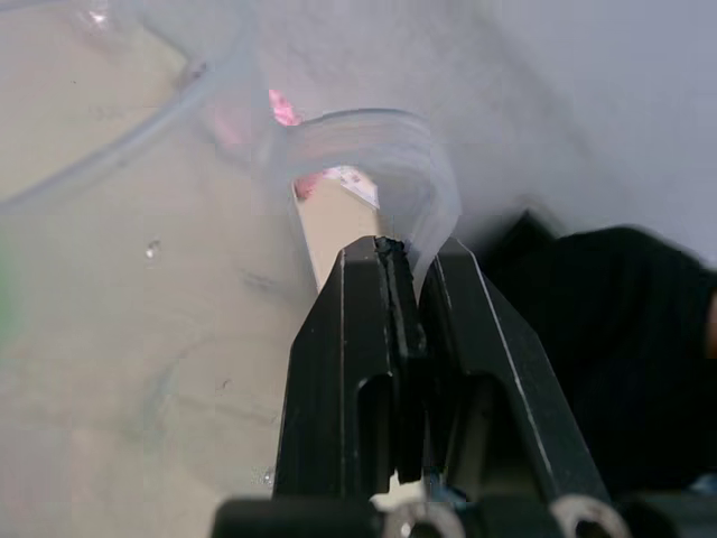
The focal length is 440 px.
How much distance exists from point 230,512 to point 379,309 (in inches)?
1.23

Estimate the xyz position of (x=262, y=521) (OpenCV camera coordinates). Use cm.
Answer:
(-1.1, 2.9, 5.0)

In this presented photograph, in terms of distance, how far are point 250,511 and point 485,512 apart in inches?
1.12

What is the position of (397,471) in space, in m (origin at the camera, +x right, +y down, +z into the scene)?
(0.006, 0.030, 0.064)

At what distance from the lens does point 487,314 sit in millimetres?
63

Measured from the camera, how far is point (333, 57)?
0.638 meters

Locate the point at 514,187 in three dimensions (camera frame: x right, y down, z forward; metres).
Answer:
(0.306, -0.153, 0.860)

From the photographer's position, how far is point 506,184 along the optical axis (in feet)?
2.805

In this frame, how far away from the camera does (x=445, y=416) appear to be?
0.061m

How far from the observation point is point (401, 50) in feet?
2.121

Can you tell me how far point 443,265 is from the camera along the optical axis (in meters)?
0.069

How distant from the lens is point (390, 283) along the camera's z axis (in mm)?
69

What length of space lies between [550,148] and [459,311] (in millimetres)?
861

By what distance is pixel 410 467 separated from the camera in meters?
0.064

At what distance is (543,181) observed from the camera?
85.8 cm
